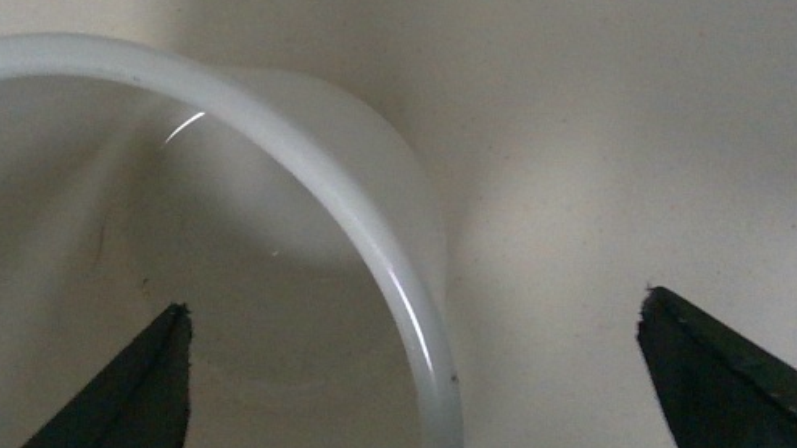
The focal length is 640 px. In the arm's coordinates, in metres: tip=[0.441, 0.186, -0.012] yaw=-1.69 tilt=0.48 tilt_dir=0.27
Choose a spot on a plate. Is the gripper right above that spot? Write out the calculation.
Plate: pixel (287, 239)
Spot straight below the gripper: (414, 236)
Gap right in the image ≈ -0.031 m
Gap up in the image ≈ -0.001 m
Image right, in the arm's axes = (cos(yaw), sin(yaw)) = (cos(-1.69), sin(-1.69)) = (-0.119, -0.993)
Image up, in the arm's axes = (-sin(yaw), cos(yaw)) = (0.993, -0.119)
Move = gap right × image right + gap up × image up = -0.031 × (-0.119, -0.993) + (-0.001) × (0.993, -0.119) = (0.003, 0.031) m
New position = tip + move = (0.441, 0.186) + (0.003, 0.031) = (0.444, 0.217) m
Distance to move = √(0.003² + 0.031²) = 0.031 m
Lined up (within 0.02 m)? 0.031 ≥ 0.02, so no
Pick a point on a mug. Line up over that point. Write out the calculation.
Mug: pixel (351, 174)
Spot straight below the gripper: (414, 236)
Gap right in the image ≈ -0.002 m
Gap up in the image ≈ 0.024 m
Image right, in the arm's axes = (cos(yaw), sin(yaw)) = (cos(-1.69), sin(-1.69)) = (-0.119, -0.993)
Image up, in the arm's axes = (-sin(yaw), cos(yaw)) = (0.993, -0.119)
Move = gap right × image right + gap up × image up = -0.002 × (-0.119, -0.993) + 0.024 × (0.993, -0.119) = (0.024, -0.001) m
New position = tip + move = (0.441, 0.186) + (0.024, -0.001) = (0.465, 0.185) m
Distance to move = √(0.024² + (-0.001)²) = 0.024 m
Lined up before moving (within 0.02 m)? 0.024 ≥ 0.02, so no
